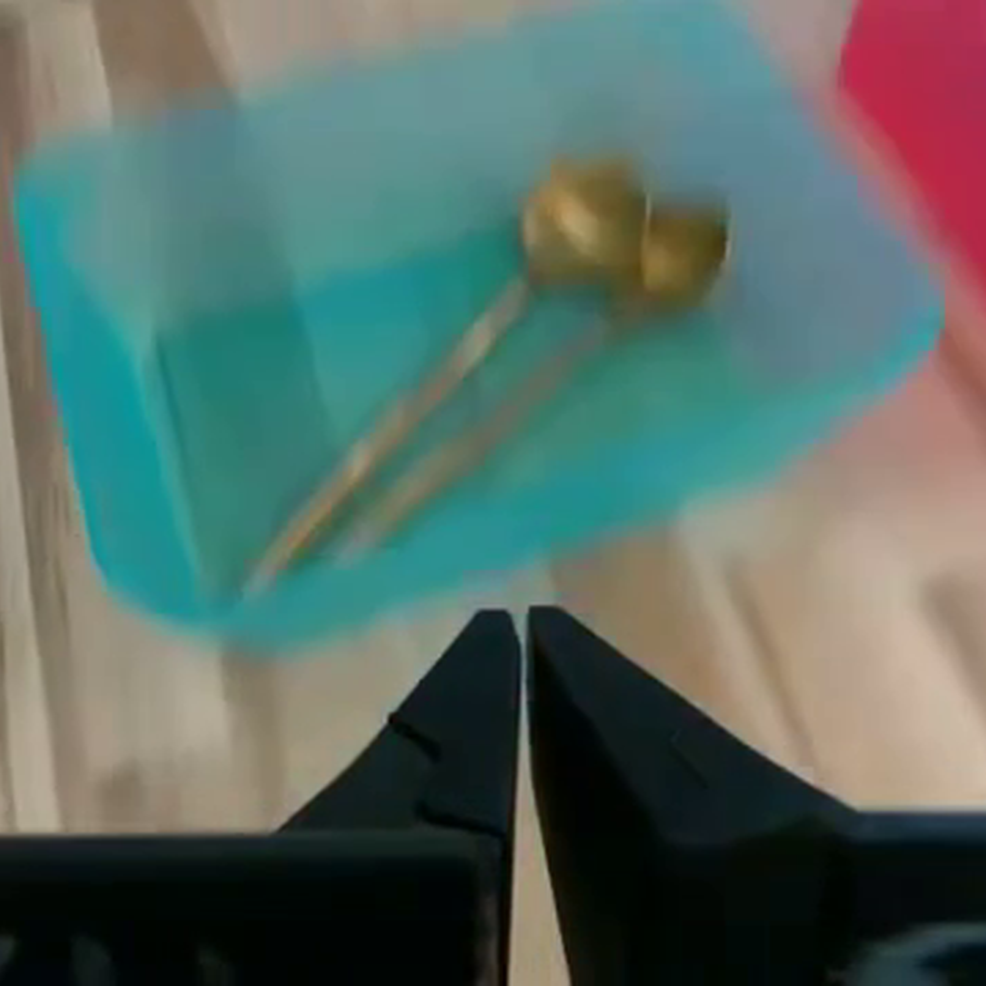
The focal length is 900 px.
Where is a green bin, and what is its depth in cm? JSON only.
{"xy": [447, 327], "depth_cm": 26.8}
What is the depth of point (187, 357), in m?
0.263
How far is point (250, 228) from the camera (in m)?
0.253
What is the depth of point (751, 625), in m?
0.232
